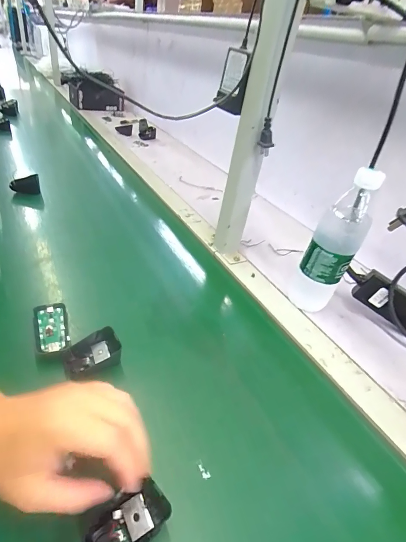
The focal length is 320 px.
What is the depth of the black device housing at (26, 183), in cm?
79.5
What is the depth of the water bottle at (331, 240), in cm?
48.2
